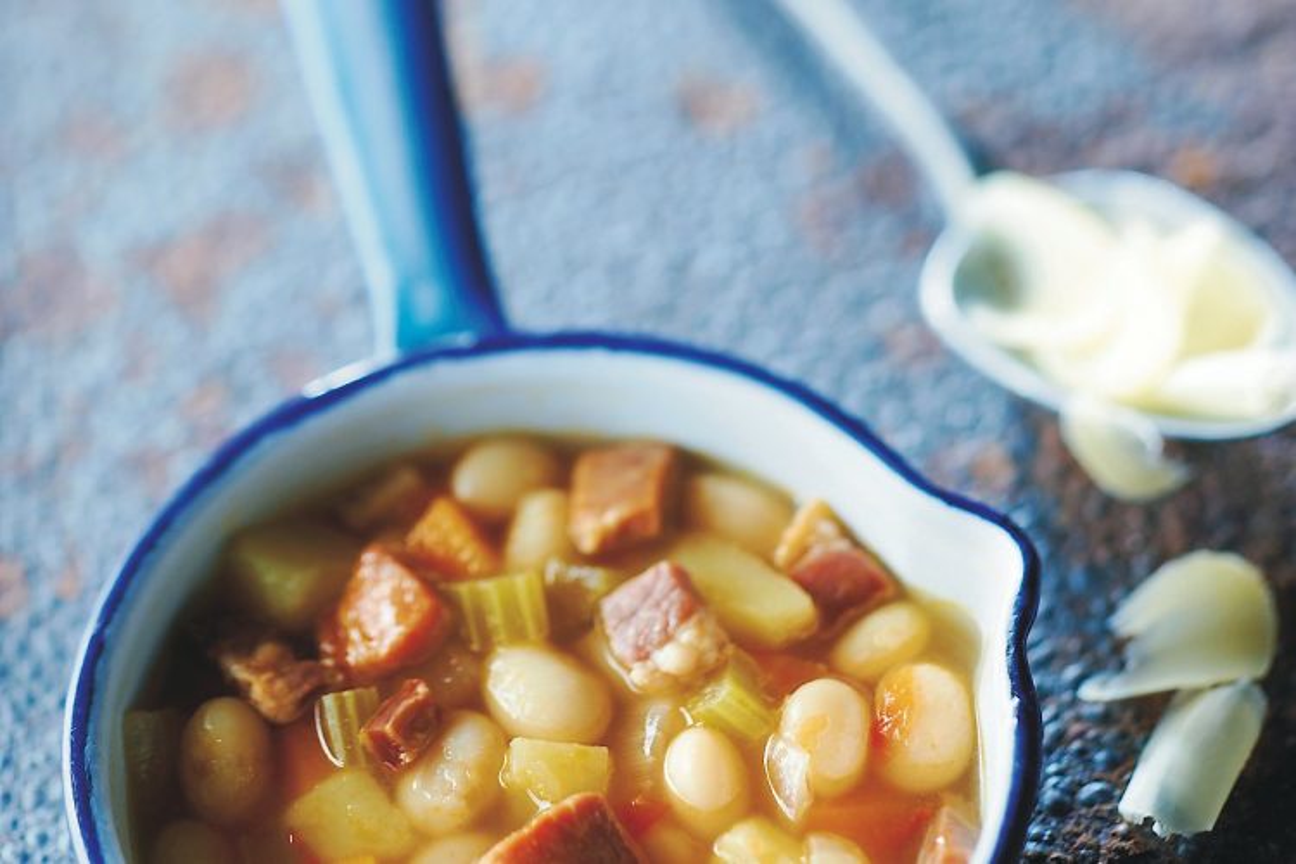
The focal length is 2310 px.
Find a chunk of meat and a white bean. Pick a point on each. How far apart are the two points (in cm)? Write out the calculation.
Chunk of meat: pixel (662, 629), depth: about 30.0 cm
White bean: pixel (546, 695), depth: about 29.8 cm
Difference in the image plane: about 1.7 cm
Depth difference = 30.0 - 29.8 = 0.2 cm
Total distance = sqrt(difference in the image plane^2 + depth difference^2) = sqrt(1.7^2 + 0.2^2) = 1.7 cm
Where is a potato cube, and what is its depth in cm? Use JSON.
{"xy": [745, 593], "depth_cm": 30.8}
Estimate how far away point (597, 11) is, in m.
0.452
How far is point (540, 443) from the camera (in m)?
0.334
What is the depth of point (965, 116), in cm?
42.3
